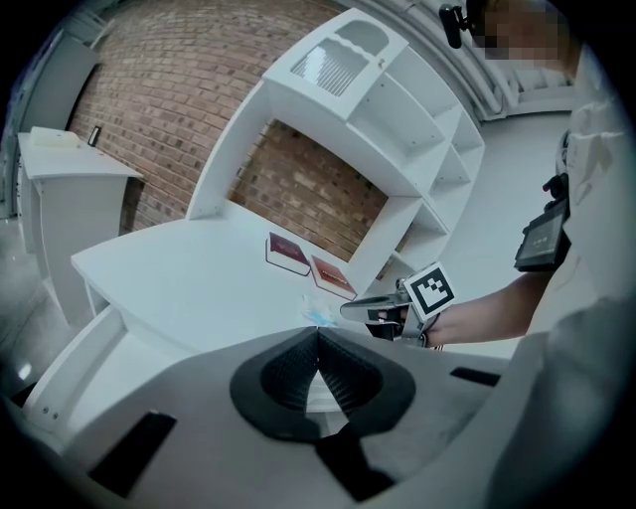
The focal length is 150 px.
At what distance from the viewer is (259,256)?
1.549 ft

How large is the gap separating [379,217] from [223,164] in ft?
2.364

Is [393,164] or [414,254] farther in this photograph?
[414,254]

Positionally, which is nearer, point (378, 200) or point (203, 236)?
point (203, 236)

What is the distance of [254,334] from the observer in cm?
21.0

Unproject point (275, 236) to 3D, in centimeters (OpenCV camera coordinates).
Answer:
(-17.1, -7.8, 62.0)

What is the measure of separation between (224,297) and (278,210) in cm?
57.0

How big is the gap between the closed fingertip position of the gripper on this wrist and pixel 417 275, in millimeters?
165

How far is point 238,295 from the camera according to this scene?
0.267 m

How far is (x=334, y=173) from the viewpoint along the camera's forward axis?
27.86 inches

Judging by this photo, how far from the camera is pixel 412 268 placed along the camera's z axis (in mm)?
648

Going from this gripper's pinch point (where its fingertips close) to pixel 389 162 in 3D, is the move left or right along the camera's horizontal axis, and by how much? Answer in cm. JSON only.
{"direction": "right", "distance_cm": 24.8}

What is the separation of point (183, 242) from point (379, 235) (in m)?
0.726

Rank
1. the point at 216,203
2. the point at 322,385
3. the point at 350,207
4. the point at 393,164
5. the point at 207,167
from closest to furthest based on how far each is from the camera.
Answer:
the point at 322,385, the point at 207,167, the point at 393,164, the point at 216,203, the point at 350,207

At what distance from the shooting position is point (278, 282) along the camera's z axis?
40.1cm

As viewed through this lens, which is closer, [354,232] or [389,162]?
[389,162]

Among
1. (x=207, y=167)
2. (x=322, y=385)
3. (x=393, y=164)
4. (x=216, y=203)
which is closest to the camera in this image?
(x=322, y=385)

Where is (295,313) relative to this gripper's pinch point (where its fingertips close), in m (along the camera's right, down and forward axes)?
(-0.053, 0.078, 0.208)

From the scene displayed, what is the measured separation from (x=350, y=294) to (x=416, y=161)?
0.712 m

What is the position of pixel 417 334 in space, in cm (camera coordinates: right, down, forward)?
(15.2, 12.0, 18.3)

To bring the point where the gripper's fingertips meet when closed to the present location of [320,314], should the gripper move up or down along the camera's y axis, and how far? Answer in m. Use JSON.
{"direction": "down", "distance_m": 0.083}

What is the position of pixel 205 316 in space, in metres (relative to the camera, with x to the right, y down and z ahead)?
(-0.163, 0.092, 0.182)

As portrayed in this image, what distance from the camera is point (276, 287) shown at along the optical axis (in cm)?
37.3

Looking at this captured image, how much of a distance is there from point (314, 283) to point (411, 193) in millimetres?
544

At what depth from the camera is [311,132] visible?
0.525 metres

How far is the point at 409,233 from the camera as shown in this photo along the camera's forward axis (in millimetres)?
829

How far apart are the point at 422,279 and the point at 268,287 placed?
31.8 centimetres
